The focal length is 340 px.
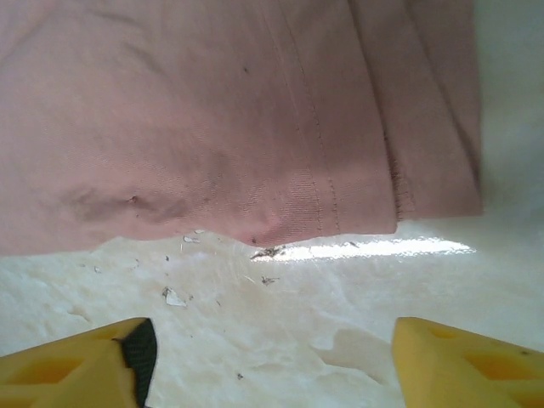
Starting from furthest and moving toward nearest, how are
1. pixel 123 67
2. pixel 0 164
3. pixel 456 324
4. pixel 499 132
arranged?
1. pixel 0 164
2. pixel 123 67
3. pixel 456 324
4. pixel 499 132

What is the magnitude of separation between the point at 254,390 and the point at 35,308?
215mm

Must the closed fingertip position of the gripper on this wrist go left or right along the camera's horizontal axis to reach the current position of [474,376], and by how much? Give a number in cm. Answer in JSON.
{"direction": "right", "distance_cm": 3.7}

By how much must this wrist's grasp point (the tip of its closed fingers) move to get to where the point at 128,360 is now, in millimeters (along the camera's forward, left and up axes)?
(-15, 35, -1)

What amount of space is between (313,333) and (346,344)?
1.6 cm

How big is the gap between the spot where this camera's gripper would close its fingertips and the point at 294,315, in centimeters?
7.1

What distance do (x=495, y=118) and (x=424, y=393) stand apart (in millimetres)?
80

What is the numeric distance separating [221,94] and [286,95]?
27 millimetres

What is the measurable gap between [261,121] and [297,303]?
85mm

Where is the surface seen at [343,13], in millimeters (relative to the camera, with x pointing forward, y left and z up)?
(106, -23, 62)

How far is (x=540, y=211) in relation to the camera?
0.10 metres

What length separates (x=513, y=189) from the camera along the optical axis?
104mm

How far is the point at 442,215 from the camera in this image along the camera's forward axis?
11.6 cm

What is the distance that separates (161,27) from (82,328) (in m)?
0.23

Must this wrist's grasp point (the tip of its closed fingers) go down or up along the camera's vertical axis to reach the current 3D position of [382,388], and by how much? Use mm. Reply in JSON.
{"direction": "down", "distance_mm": 49}

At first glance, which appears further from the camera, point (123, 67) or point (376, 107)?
point (123, 67)

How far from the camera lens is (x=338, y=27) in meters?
0.11

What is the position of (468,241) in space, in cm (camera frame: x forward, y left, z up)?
(11.5, -6.8, -1.2)

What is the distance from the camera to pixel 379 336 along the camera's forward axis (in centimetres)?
14.5

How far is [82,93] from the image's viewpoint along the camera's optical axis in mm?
161

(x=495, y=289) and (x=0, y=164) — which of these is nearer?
(x=495, y=289)

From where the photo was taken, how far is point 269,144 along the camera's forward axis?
0.13 metres

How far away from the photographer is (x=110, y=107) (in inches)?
6.13

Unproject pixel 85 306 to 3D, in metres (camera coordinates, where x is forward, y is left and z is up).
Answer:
(0.247, 0.139, -0.073)

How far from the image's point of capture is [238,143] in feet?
0.45

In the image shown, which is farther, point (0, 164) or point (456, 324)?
point (0, 164)

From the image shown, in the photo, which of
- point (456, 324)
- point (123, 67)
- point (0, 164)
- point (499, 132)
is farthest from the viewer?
point (0, 164)
